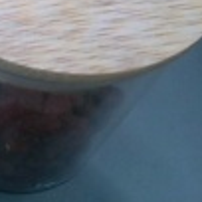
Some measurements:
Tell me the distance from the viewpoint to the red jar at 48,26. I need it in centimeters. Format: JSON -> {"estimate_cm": 7}
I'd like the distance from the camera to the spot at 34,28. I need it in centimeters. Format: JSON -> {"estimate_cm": 7}
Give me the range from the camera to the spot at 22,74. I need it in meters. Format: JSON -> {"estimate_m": 0.07}
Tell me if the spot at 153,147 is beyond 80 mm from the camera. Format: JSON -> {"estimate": true}
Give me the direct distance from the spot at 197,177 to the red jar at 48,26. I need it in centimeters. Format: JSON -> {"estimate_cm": 11}
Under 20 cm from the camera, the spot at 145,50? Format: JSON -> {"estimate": true}
